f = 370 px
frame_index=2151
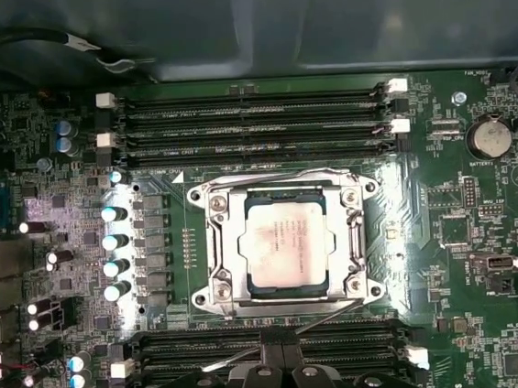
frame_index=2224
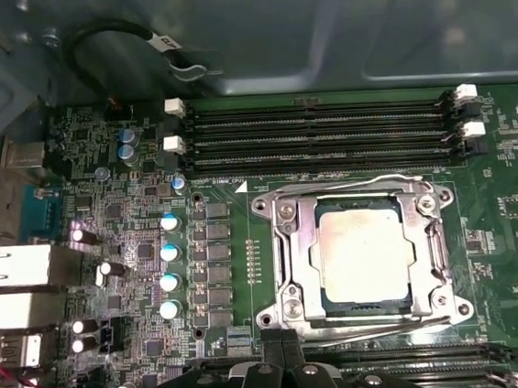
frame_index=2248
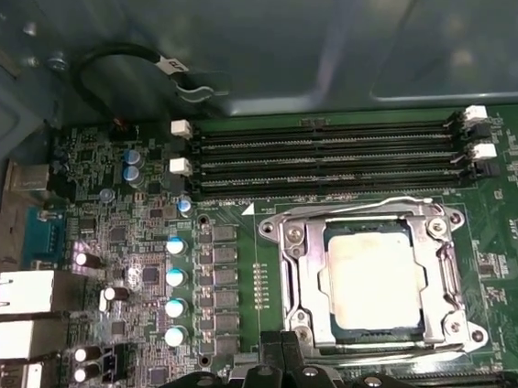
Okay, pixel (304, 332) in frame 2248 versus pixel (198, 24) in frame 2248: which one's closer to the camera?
pixel (198, 24) in frame 2248
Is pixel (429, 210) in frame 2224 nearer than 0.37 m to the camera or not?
Yes.
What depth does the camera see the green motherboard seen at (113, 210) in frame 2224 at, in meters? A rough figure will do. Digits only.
0.18
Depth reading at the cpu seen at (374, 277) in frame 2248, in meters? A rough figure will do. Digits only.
0.17
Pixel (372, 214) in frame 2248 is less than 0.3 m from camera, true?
Yes.
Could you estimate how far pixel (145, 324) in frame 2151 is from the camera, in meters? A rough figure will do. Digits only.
0.19
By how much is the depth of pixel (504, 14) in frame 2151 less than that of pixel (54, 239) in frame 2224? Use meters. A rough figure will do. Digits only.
0.03
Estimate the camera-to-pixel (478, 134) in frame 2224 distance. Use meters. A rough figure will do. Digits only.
0.17
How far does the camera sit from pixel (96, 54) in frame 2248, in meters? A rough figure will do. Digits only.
0.14
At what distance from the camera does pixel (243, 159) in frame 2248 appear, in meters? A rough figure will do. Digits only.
0.19
